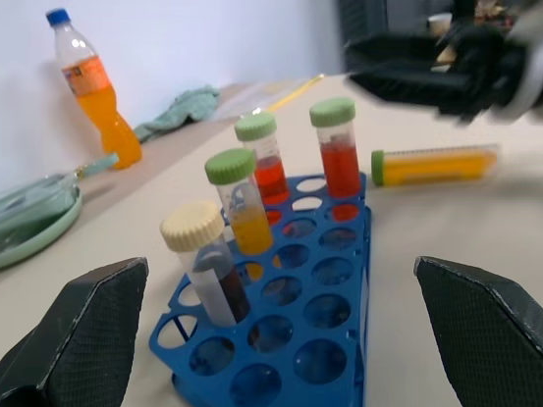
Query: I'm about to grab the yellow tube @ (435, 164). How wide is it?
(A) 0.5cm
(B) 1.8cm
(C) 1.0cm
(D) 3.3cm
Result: (D) 3.3cm
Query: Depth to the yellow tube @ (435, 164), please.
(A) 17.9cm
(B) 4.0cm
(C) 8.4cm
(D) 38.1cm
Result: (D) 38.1cm
